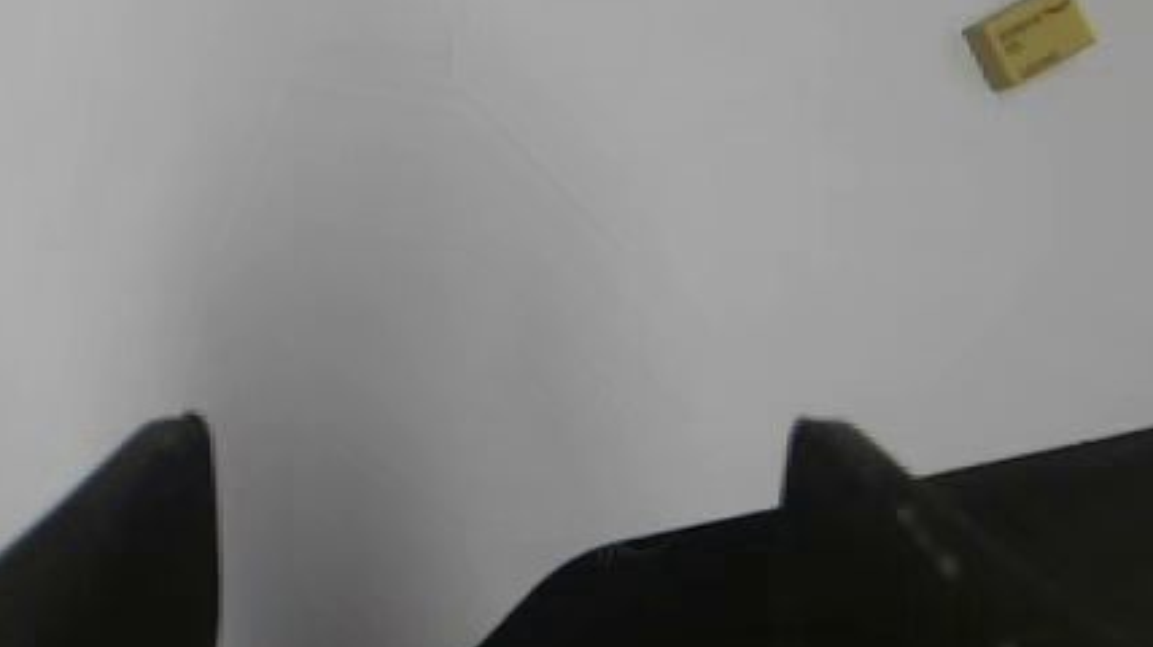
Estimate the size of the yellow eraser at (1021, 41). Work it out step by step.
Physical size ≈ 3.5 cm
Opposite edges: (982, 63), (1079, 11)
Size in pixels = √((1079 - 982)² + (63 - 11)²) = 110 px
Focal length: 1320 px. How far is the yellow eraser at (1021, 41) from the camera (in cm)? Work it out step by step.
Depth = focal length · physical size / size in pixels = 1320 · 3.5 / 110 = 42.0 cm
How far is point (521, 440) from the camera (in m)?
0.37
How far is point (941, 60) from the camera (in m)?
0.40
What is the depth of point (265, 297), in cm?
35.7
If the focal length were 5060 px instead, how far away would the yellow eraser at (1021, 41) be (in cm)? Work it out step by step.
Depth = focal length · physical size / size in pixels = 5060 · 3.5 / 110 = 161.0 cm
